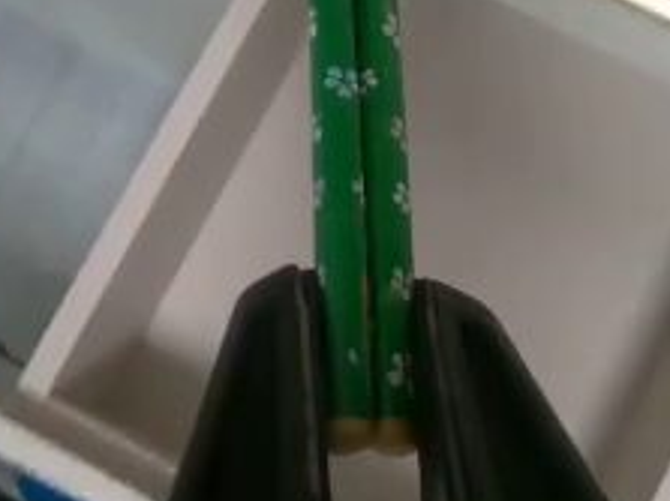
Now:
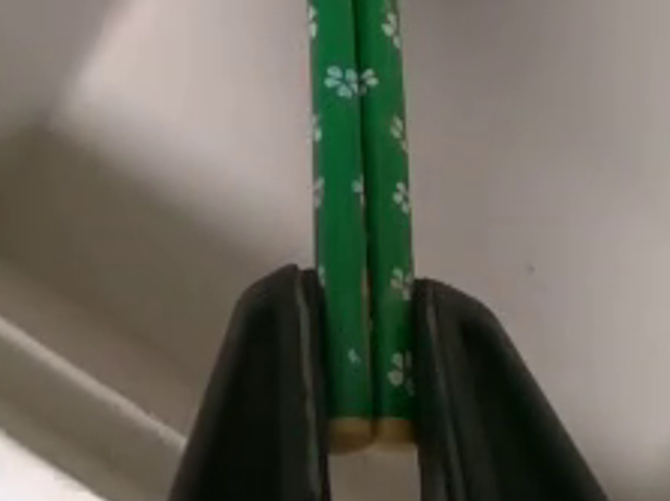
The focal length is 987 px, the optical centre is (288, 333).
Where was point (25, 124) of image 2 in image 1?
[138, 337]
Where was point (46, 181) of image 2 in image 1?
[150, 369]
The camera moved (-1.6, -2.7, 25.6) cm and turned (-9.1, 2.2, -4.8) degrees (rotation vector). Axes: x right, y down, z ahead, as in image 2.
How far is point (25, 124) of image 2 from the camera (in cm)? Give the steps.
In image 1: (138, 337)
Lens distortion: small
With the camera's turn undone = (138, 337) rotated by (9.1, -2.2, 4.8) degrees = (104, 164)
Parallax in x = 104 - 25 = 79 px
Pixels from centre = 104 - 288 = -184 px
Depth = (focal length * move right - pixels from centre * move ahead) / parallax = (987 * (-1.6) - (-184) * 25.6) / 79 = (-1579.2 - (-4710.4)) / 79 = 3131.2 / 79 = 39.6 cm
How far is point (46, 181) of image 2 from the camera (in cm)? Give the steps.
In image 1: (150, 369)
Lens distortion: small
With the camera's turn undone = (150, 369) rotated by (9.1, -2.2, 4.8) degrees = (114, 198)
Parallax in x = 114 - 46 = 68 px
Pixels from centre = 114 - 288 = -174 px
Depth = (focal length * move right - pixels from centre * move ahead) / parallax = (987 * (-1.6) - (-174) * 25.6) / 68 = (-1579.2 - (-4454.4)) / 68 = 2875.2 / 68 = 42.3 cm
